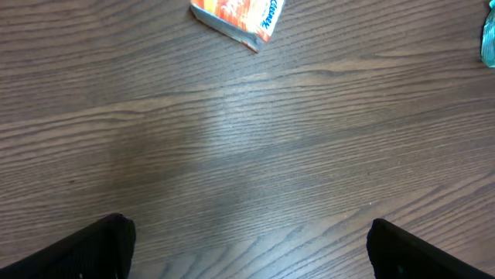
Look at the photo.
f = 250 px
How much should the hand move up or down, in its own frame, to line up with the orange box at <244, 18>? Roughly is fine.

up 71 mm

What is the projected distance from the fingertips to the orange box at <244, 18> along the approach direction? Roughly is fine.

~170 mm

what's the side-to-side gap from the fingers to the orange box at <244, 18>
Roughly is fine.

left 3 mm

